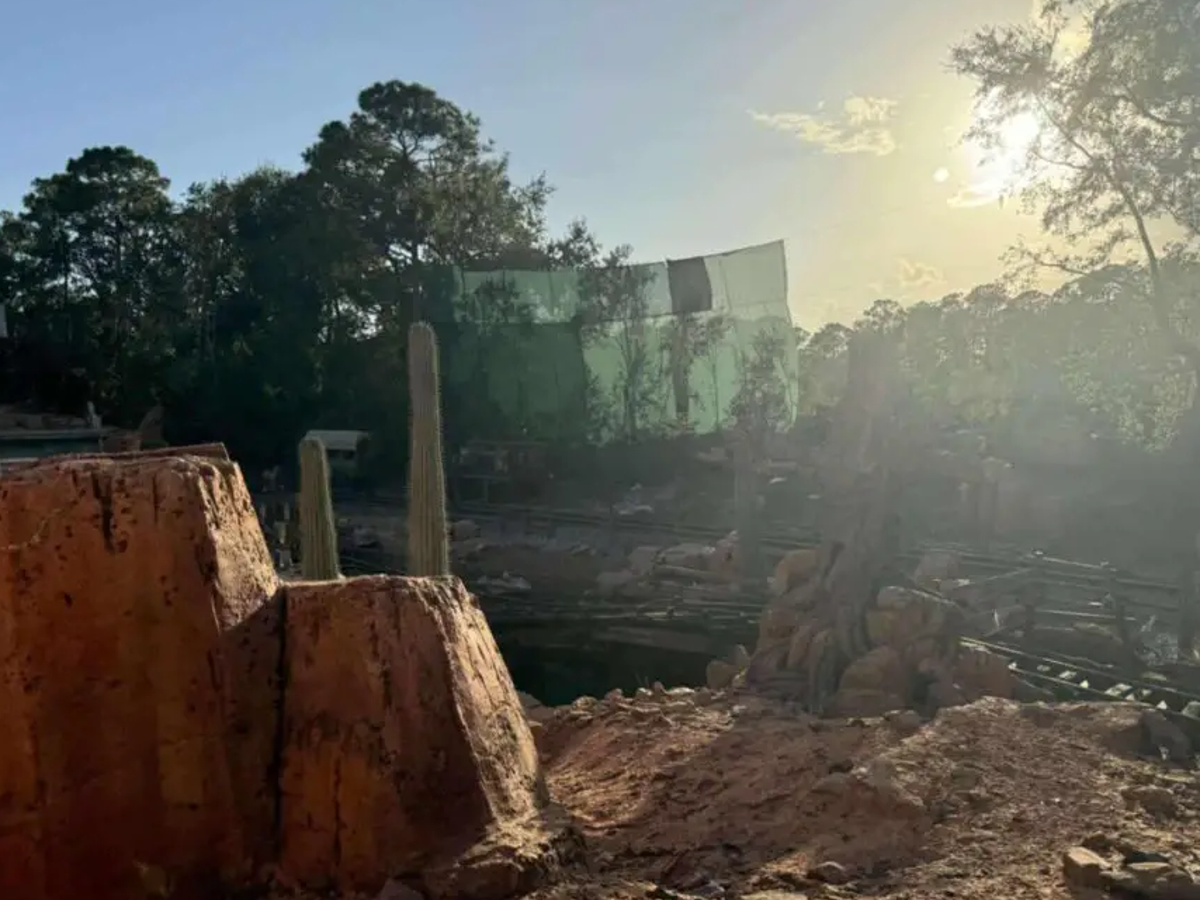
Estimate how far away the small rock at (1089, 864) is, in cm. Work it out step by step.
Edge pixels: (1062, 867), (1110, 867)
Real span ≈ 18.7 cm
Span in pixels = 1110 - 1062 = 48 px
Focal length ≈ 1060 px
Distance = focal length × real span / span in pixels = 1060 × 18.7 / 48 = 413.0 cm
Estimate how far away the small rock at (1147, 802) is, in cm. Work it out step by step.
Edge pixels: (1122, 790), (1179, 808)
Real span ≈ 28.6 cm
Span in pixels = √((1179 - 1122)² + (808 - 790)²) = 60 px
Distance = focal length × real span / span in pixels = 1060 × 28.6 / 60 = 505.3 cm
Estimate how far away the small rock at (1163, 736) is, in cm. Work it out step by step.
Edge pixels: (1140, 717), (1192, 757)
Real span ≈ 38.8 cm
Span in pixels = √((1192 - 1140)² + (757 - 717)²) = 66 px
Distance = focal length × real span / span in pixels = 1060 × 38.8 / 66 = 623.2 cm
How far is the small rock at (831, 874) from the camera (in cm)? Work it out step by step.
Edge pixels: (807, 869), (850, 876)
Real span ≈ 17.5 cm
Span in pixels = √((850 - 807)² + (876 - 869)²) = 44 px
Distance = focal length × real span / span in pixels = 1060 × 17.5 / 44 = 421.6 cm
